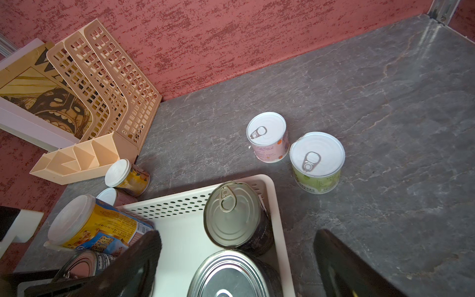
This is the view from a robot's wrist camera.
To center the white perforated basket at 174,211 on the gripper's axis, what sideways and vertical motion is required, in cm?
Move 11.9 cm to the left and 16.3 cm down.
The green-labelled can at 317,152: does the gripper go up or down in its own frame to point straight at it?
In the gripper frame, the vertical direction toward the green-labelled can at 317,152 is down.
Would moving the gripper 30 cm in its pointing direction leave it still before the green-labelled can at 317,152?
nope
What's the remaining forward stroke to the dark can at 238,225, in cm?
It's 7.0 cm.
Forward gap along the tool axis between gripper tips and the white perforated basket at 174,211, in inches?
6.7 in or so.
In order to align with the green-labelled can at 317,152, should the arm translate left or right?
My answer: right.
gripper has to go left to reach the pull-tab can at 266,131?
nope
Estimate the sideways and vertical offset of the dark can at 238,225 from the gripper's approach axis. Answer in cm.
The in-plane displacement from the gripper axis to the dark can at 238,225 amounts to 0.3 cm to the right and 7.4 cm down.
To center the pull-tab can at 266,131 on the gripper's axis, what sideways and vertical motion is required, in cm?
The in-plane displacement from the gripper axis to the pull-tab can at 266,131 amounts to 5.7 cm to the right and 3.0 cm down.
